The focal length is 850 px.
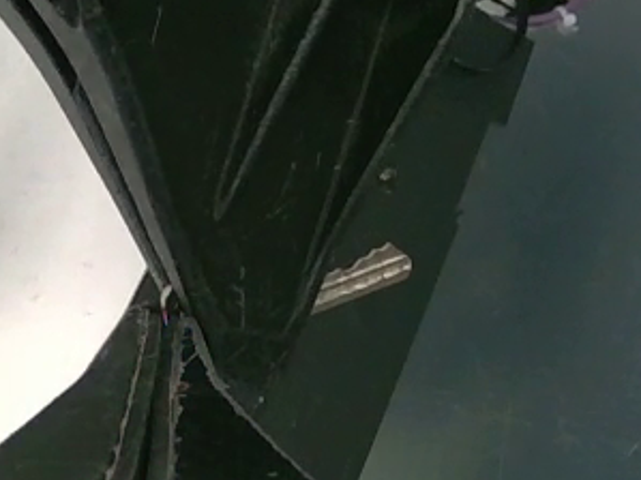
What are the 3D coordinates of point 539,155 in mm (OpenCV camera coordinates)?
(136, -54, 560)

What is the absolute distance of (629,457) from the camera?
546 millimetres

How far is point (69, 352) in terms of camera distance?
43.6 cm

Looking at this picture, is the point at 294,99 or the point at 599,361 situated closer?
the point at 294,99

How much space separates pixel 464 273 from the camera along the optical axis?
52.7cm

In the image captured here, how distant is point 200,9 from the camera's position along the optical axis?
0.127 metres

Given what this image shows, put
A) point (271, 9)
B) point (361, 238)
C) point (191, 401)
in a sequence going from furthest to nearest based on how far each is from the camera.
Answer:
point (361, 238) > point (271, 9) > point (191, 401)

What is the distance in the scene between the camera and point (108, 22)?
119 millimetres

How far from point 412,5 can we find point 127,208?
57mm

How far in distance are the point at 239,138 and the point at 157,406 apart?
5.3cm

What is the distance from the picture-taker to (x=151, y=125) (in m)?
0.128

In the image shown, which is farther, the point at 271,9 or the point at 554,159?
the point at 554,159

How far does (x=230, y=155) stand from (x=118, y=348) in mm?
37

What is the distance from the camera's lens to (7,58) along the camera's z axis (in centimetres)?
44.7

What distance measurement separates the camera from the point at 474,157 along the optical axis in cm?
54.1

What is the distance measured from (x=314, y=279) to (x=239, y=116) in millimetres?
34

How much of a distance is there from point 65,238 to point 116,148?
33.4 centimetres

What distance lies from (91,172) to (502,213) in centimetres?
25.4

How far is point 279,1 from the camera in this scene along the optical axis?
133 millimetres

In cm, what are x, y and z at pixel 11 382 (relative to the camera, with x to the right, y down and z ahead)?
(-16.1, 7.5, 42.2)

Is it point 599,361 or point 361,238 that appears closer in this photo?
point 361,238

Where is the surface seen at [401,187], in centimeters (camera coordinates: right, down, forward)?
(4.7, -3.2, 51.8)

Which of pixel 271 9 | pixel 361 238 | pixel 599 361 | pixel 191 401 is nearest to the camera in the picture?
pixel 191 401
